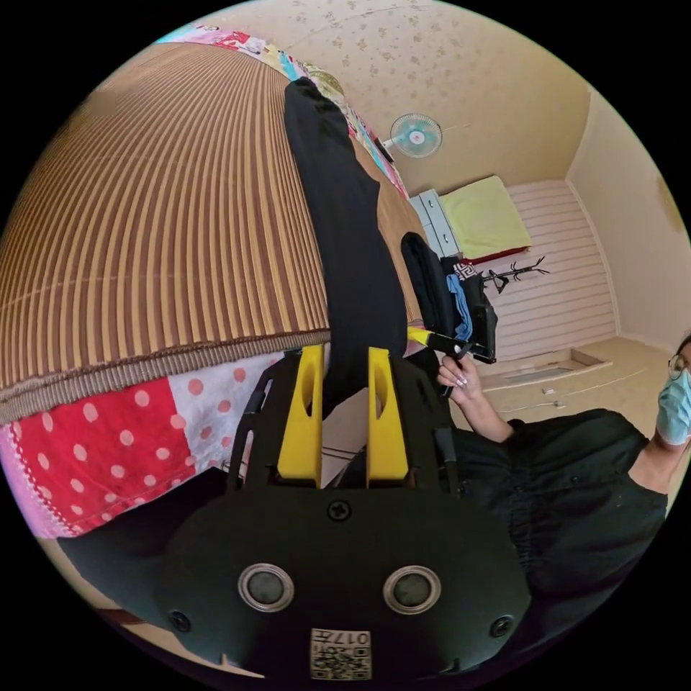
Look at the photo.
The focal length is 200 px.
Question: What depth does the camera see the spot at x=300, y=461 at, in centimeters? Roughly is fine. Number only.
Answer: 6

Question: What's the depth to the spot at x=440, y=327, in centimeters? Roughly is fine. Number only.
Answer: 60

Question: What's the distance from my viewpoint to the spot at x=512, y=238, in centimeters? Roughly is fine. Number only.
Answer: 155

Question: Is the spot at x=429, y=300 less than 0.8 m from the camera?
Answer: Yes

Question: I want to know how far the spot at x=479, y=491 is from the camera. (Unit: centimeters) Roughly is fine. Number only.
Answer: 24

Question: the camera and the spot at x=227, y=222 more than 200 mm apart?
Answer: No

